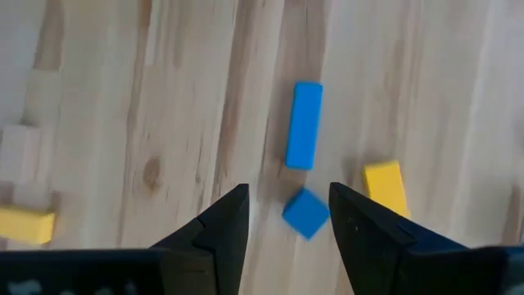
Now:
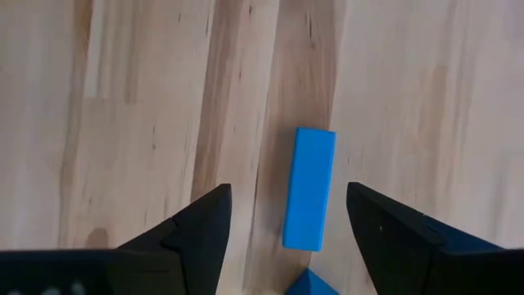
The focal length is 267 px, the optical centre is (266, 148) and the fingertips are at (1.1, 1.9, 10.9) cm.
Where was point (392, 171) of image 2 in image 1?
[364, 115]
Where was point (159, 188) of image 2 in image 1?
[197, 127]
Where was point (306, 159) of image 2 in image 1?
[302, 104]
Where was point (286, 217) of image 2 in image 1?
[288, 148]
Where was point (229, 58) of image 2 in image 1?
[248, 36]
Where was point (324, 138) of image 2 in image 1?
[315, 91]
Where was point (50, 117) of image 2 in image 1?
[120, 78]
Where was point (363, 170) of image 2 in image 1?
[343, 113]
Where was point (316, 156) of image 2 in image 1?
[309, 102]
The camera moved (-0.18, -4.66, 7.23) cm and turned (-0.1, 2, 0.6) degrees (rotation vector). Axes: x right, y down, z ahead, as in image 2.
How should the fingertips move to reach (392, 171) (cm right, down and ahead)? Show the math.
In image 1: (364, 115)
Lens distortion: small
With the camera's turn undone = (364, 115) rotated by (0.1, -2, -0.6) degrees = (353, 114)
Shift in y = 114 − 171 = -57 px
Pixels from centre = 114 − 148 = -34 px
Depth = (focal length × move down − pixels from centre × move ahead) / shift = (267 × (-4.66) − (-34) × 7.23) / (-57) = (-1244.22 − (-245.82)) / (-57) = -998.4 / (-57) = 17.5 cm
Right of the camera = (x − centre x) × depth / focal length = (392 − 266) × 17.5 / 267 = 8.3 cm
Down from the camera = (y − centre y) × depth / focal length = (171 − 148) × 17.5 / 267 = 1.5 cm
From the fingertips = (right, down, depth) − fingertips = (8.3, 1.5, 17.5) − (1.1, 1.9, 10.9) = (7.2, -0.4, 6.6) cm
Is that point where the fingertips would close? no
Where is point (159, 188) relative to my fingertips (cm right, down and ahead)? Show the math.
In image 1: (197, 127)
Lens distortion: small
With the camera's turn undone = (197, 127) rotated by (0.1, -2, -0.6) degrees = (187, 127)
Shift in y = 127 − 188 = -61 px
Pixels from centre = 127 − 148 = -21 px
Depth = (focal length × move down − pixels from centre × move ahead) / shift = (267 × (-4.66) − (-21) × 7.23) / (-61) = (-1244.22 − (-151.83)) / (-61) = -1092.39 / (-61) = 17.9 cm
Right of the camera = (x − centre x) × depth / focal length = (159 − 266) × 17.9 / 267 = -7.2 cm
Down from the camera = (y − centre y) × depth / focal length = (188 − 148) × 17.9 / 267 = 2.7 cm
From the fingertips = (right, down, depth) − fingertips = (-7.2, 2.7, 17.9) − (1.1, 1.9, 10.9) = (-8.3, 0.8, 7.0) cm
Is that point where the fingertips would close? no
